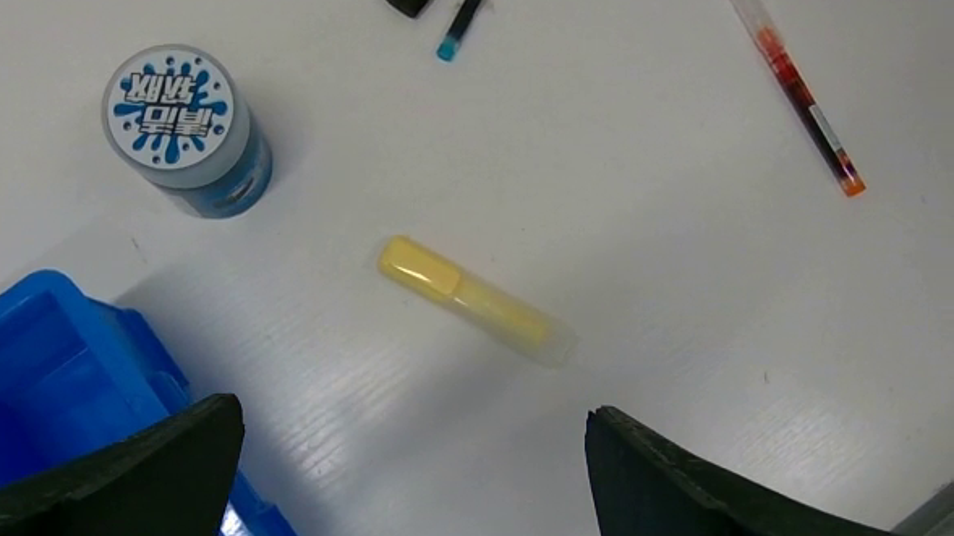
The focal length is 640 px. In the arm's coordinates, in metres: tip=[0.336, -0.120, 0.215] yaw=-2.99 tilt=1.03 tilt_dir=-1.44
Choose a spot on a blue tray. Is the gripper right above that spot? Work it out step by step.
Blue tray: at (52, 374)
Spot straight below the gripper: (414, 428)
Gap right in the image ≈ -0.195 m
Gap up in the image ≈ 0.027 m
Image right, in the arm's axes = (cos(yaw), sin(yaw)) = (cos(-2.99), sin(-2.99)) = (-0.989, -0.151)
Image up, in the arm's axes = (-sin(yaw), cos(yaw)) = (0.151, -0.989)
Move = gap right × image right + gap up × image up = -0.195 × (-0.989, -0.151) + 0.027 × (0.151, -0.989) = (0.197, 0.003) m
New position = tip + move = (0.336, -0.120) + (0.197, 0.003) = (0.533, -0.117) m
Distance to move = √(0.197² + 0.003²) = 0.197 m
Lined up (within 0.02 m)? 0.197 ≥ 0.02, so no
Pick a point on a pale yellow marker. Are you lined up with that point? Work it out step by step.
Pale yellow marker: at (535, 334)
Spot straight below the gripper: (414, 428)
Gap right in the image ≈ 0.065 m
Gap up in the image ≈ 0.051 m
Image right, in the arm's axes = (cos(yaw), sin(yaw)) = (cos(-2.99), sin(-2.99)) = (-0.989, -0.151)
Image up, in the arm's axes = (-sin(yaw), cos(yaw)) = (0.151, -0.989)
Move = gap right × image right + gap up × image up = 0.065 × (-0.989, -0.151) + 0.051 × (0.151, -0.989) = (-0.057, -0.060) m
New position = tip + move = (0.336, -0.120) + (-0.057, -0.060) = (0.279, -0.180) m
Distance to move = √((-0.057)² + (-0.060)²) = 0.083 m
Lined up (within 0.02 m)? 0.083 ≥ 0.02, so no
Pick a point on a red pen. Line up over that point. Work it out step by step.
Red pen: at (747, 2)
Spot straight below the gripper: (414, 428)
Gap right in the image ≈ 0.198 m
Gap up in the image ≈ 0.255 m
Image right, in the arm's axes = (cos(yaw), sin(yaw)) = (cos(-2.99), sin(-2.99)) = (-0.989, -0.151)
Image up, in the arm's axes = (-sin(yaw), cos(yaw)) = (0.151, -0.989)
Move = gap right × image right + gap up × image up = 0.198 × (-0.989, -0.151) + 0.255 × (0.151, -0.989) = (-0.157, -0.282) m
New position = tip + move = (0.336, -0.120) + (-0.157, -0.282) = (0.179, -0.402) m
Distance to move = √((-0.157)² + (-0.282)²) = 0.323 m
Lined up before moving (within 0.02 m)? 0.323 ≥ 0.02, so no
